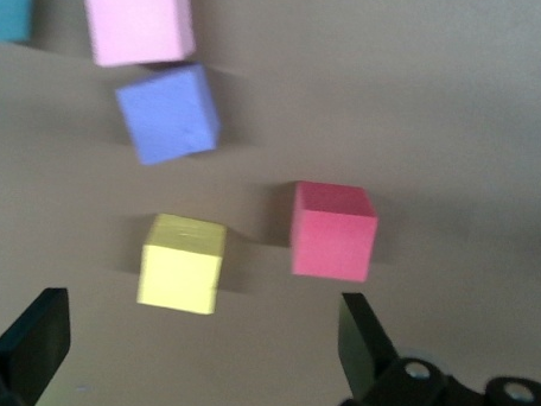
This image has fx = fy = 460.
Is the yellow block seen at [184, 248] thinner than 4 cm across? Return a boolean.
False
From the pink block seen at [139, 14], is the yellow block seen at [184, 248] down or up in the frame?
Down.
